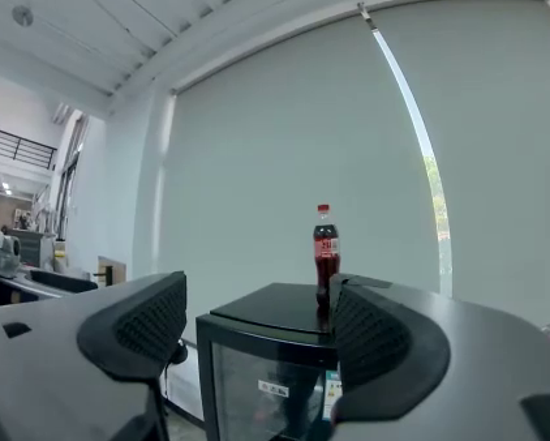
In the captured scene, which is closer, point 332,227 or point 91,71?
point 332,227

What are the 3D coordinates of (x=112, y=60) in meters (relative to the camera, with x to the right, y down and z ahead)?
(-1.638, -1.550, 1.170)

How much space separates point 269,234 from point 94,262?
1.820 metres

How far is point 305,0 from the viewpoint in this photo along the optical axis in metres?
0.780

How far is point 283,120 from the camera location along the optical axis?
100.4 cm

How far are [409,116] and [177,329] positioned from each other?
107.8 cm

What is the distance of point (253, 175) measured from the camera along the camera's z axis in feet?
3.485

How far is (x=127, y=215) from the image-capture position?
125.4 centimetres

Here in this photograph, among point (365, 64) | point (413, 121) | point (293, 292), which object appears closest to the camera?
point (293, 292)

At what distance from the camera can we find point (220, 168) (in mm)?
1162

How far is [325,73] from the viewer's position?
90.9 centimetres

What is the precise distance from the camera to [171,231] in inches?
51.87

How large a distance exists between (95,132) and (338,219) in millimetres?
3218

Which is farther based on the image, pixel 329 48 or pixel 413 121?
pixel 329 48

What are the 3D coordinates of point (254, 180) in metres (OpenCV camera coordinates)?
(-0.110, -0.216, 1.059)

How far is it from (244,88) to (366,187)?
3.323ft

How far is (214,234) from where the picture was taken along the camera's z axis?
3.784ft

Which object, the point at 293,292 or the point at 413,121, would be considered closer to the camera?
the point at 293,292

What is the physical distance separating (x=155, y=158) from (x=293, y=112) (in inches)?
44.98

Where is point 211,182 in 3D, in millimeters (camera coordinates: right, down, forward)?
(-401, -237, 1186)

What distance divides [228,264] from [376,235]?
2.499ft

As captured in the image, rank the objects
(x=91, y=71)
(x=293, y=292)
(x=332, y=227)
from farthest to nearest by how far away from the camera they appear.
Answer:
(x=91, y=71) > (x=293, y=292) > (x=332, y=227)

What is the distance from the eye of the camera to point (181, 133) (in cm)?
135.4
